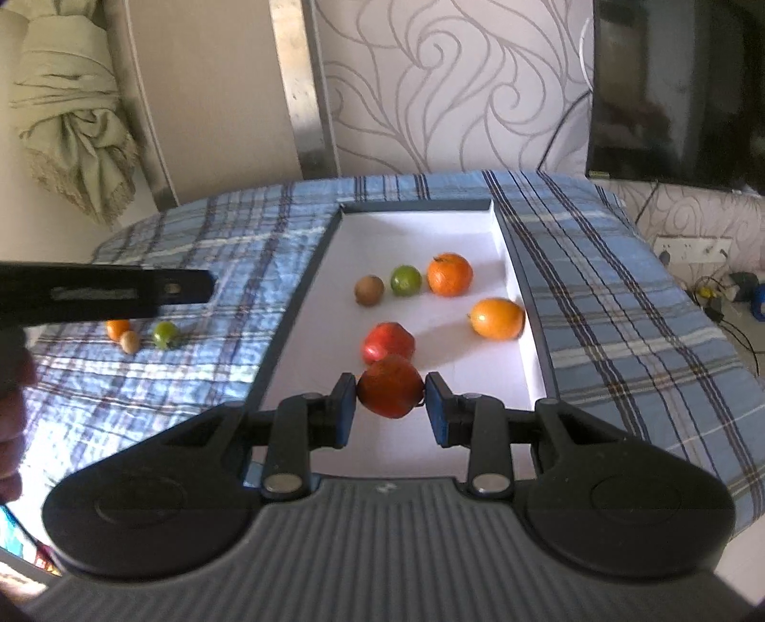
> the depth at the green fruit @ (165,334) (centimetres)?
about 27.7 centimetres
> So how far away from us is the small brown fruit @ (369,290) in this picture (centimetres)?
about 28.9 centimetres
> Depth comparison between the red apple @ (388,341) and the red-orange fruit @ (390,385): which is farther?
the red apple
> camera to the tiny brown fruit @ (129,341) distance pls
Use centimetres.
about 28.0 centimetres
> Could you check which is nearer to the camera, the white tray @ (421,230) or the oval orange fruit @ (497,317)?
the oval orange fruit
